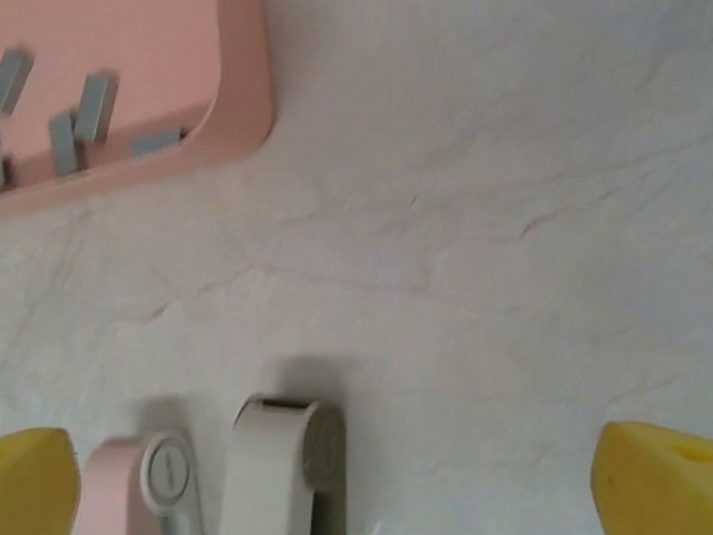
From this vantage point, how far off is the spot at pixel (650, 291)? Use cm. 17.0 cm
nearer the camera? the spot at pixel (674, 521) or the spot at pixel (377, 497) the spot at pixel (674, 521)
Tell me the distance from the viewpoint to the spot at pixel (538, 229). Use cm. 18.1 cm
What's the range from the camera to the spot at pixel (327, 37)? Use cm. 20.7 cm
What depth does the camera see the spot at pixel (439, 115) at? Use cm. 19.2 cm
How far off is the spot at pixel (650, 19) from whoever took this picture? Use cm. 17.1 cm
